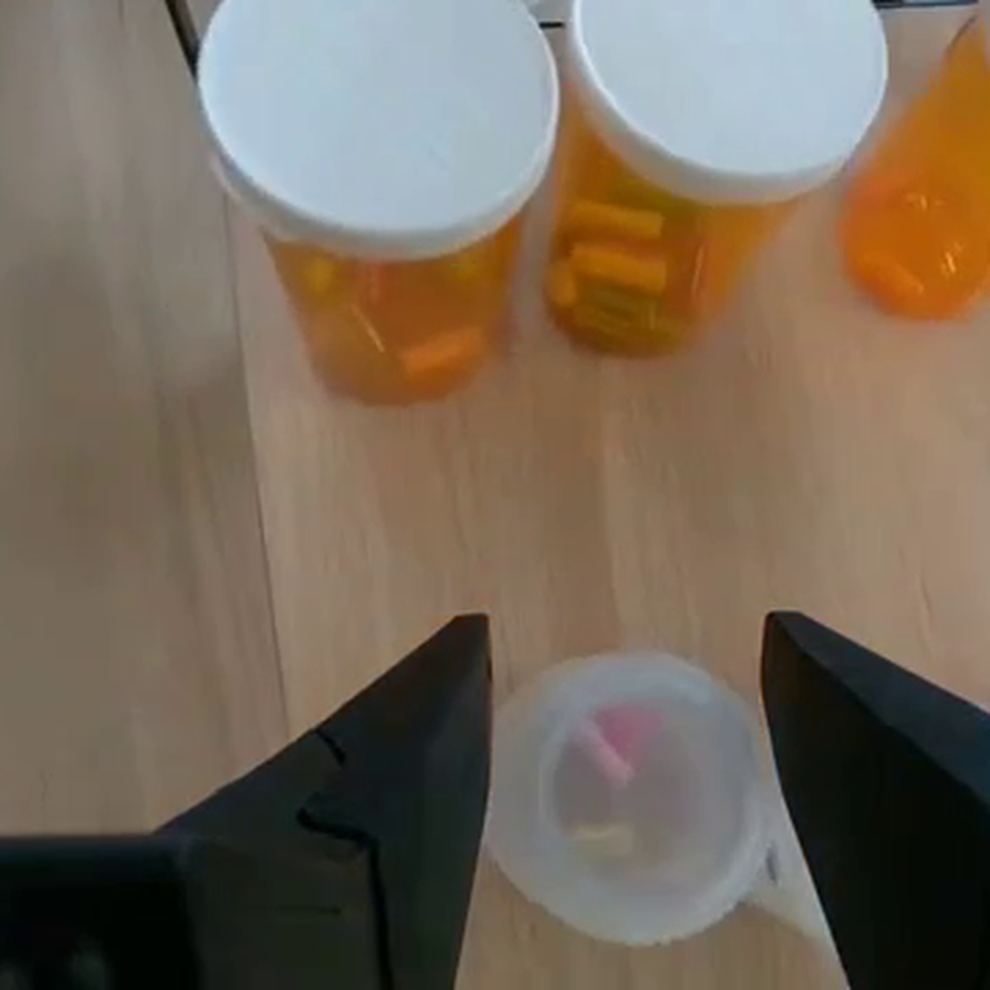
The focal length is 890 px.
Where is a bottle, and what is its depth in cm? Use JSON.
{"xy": [378, 100], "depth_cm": 11.1}
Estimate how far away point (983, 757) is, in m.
0.07
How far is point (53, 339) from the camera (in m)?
0.31
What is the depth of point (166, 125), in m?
0.34
